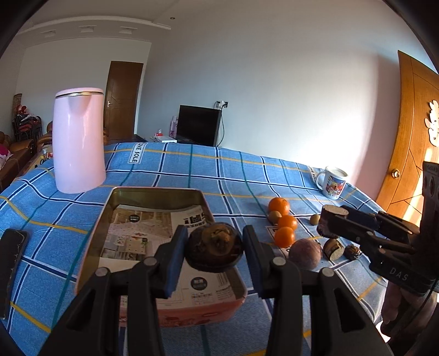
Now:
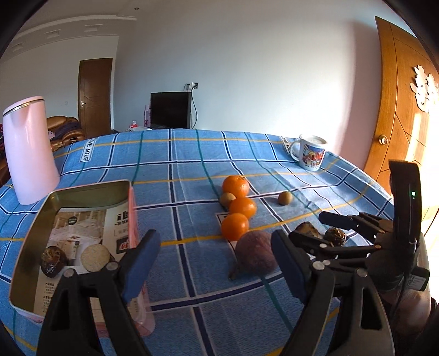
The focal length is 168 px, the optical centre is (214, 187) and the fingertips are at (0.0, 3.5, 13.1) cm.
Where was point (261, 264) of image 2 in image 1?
[310, 261]
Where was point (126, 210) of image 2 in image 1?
[193, 216]
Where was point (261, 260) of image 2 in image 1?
[310, 258]
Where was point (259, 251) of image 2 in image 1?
[309, 252]
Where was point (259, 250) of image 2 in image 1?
[309, 250]
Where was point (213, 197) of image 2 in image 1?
[261, 213]
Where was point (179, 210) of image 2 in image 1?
[237, 221]
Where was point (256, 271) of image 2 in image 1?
[306, 266]
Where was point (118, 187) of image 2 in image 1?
[185, 194]
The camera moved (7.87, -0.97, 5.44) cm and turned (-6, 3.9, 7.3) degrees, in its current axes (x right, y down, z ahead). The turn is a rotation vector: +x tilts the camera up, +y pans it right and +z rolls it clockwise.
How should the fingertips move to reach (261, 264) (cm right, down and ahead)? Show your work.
Same point in image 1: (310, 261)
Lens distortion: too large to triangulate
Estimated depth: about 14.0 cm
Right of the camera: about 4.3 cm
Down from the camera: about 7.2 cm
From the fingertips = (right, down, depth) - fingertips = (4.3, 7.2, 14.0) - (0.0, 3.5, 13.1) = (4.3, 3.7, 0.9) cm
If I closed now, would that point be between the fingertips? no
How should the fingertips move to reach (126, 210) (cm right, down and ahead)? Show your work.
Same point in image 1: (193, 216)
Lens distortion: too large to triangulate
Estimated depth: about 21.8 cm
Right of the camera: about -12.8 cm
Down from the camera: about 3.4 cm
From the fingertips = (right, down, depth) - fingertips = (-12.8, 3.4, 21.8) - (0.0, 3.5, 13.1) = (-12.8, -0.1, 8.7) cm
If I closed now, would that point be between the fingertips? no
